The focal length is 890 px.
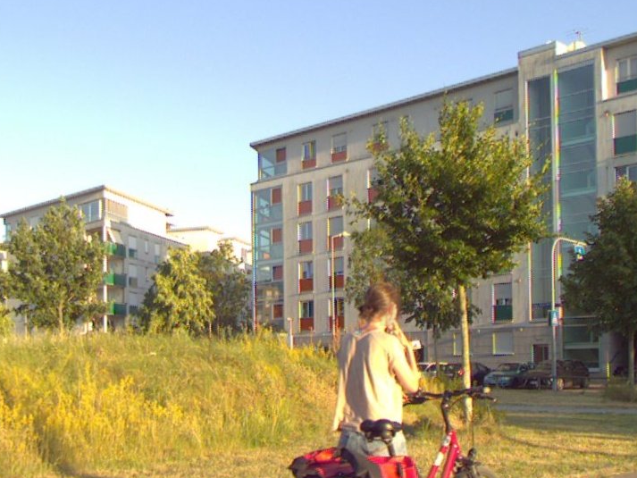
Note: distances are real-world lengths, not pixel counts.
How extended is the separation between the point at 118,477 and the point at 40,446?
1.47 m

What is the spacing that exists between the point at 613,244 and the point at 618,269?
2.60 ft

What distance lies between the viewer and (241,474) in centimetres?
950

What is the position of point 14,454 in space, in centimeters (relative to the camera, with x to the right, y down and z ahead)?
(-350, 238, 970)

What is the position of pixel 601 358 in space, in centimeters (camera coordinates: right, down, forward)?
(1615, 683, 5396)

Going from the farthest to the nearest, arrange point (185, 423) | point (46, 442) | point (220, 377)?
point (220, 377) > point (185, 423) > point (46, 442)

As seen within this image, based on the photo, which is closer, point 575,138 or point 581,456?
point 581,456

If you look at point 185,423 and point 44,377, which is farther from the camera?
point 44,377

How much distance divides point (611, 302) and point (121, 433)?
21.0m

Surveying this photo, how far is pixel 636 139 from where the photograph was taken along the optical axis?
51.5 m

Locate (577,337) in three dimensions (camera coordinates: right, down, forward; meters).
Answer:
(14.73, 5.63, 53.82)

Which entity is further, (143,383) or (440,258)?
(440,258)

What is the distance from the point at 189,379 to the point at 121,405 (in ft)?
8.79

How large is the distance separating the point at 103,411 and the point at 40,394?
0.95 metres

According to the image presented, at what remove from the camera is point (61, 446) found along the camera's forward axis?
10266mm

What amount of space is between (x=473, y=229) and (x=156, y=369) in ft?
18.1

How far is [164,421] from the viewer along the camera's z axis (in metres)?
11.6

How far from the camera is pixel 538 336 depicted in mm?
53878

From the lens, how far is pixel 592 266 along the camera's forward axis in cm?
2892

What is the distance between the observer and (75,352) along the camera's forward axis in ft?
48.8

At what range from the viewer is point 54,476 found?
30.0 feet

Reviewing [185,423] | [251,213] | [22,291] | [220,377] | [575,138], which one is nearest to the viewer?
[185,423]

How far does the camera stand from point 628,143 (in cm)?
5174
